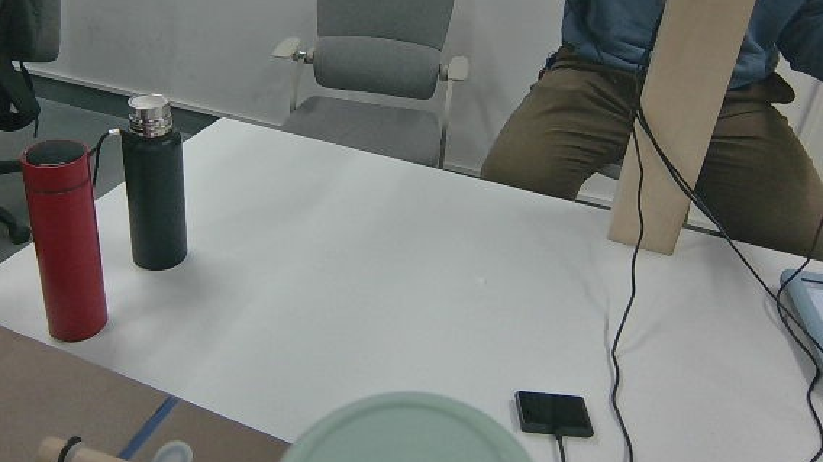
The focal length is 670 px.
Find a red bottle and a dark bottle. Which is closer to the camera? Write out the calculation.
Red bottle: pixel (55, 165), depth ≈ 65.7 cm
Dark bottle: pixel (151, 147), depth ≈ 80.0 cm
Comparison: 65.7 < 80.0
Closer: red bottle
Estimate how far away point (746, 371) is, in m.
0.79
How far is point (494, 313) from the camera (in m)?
0.85
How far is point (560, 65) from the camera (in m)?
1.38
